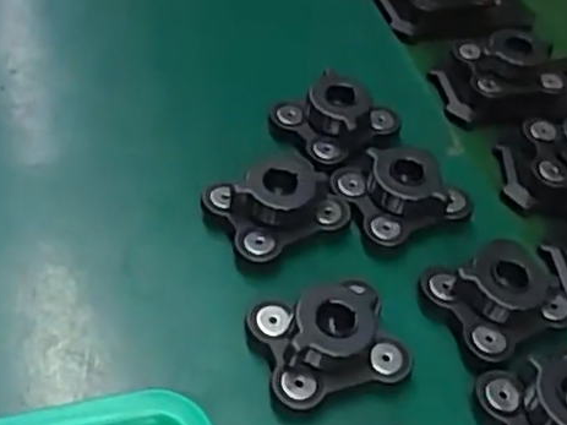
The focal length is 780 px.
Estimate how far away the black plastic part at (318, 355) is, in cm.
31.6
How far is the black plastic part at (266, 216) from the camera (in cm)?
36.0
